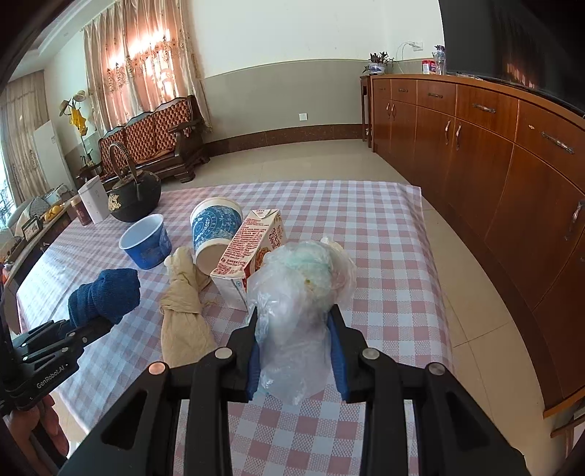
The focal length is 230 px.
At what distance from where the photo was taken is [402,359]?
0.155 meters

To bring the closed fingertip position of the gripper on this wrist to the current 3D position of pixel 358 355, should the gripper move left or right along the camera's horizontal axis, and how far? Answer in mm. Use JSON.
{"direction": "right", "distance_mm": 22}

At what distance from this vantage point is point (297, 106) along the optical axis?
6.778 ft

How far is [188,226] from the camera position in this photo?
363 mm

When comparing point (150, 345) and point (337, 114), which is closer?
point (150, 345)

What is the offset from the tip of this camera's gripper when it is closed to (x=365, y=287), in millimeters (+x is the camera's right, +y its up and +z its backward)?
(70, 1, -90)

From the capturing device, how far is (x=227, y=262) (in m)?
0.200

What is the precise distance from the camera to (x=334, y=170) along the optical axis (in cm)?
163.5

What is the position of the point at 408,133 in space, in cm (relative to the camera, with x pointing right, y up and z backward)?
(74.1, 78.0, -118.3)

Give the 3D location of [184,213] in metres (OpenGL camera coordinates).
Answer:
(-0.221, 0.078, -0.406)

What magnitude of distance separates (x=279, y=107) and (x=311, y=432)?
2592 millimetres

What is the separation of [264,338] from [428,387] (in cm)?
7.5

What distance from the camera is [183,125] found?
1700 mm

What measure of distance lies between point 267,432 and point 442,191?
4.154 ft

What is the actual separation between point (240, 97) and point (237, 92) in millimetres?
68

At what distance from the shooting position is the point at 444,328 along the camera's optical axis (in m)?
0.178

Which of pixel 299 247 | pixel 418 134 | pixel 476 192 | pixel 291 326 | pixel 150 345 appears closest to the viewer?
pixel 291 326

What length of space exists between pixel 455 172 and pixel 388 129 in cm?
87.6

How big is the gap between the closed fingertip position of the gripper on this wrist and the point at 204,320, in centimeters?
10.9

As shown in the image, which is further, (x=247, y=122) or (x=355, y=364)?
(x=247, y=122)

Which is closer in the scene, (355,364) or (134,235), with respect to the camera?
(355,364)

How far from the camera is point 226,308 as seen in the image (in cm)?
22.0

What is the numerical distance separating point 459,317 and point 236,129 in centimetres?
260.8

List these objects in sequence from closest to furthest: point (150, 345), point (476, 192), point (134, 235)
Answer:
point (150, 345) < point (134, 235) < point (476, 192)

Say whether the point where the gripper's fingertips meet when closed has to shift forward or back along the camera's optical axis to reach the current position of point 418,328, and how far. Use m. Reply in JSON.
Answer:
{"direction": "forward", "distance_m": 0.043}

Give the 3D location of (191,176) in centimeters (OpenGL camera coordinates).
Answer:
(-99.1, 72.1, -188.9)

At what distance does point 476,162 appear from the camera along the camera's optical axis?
658mm
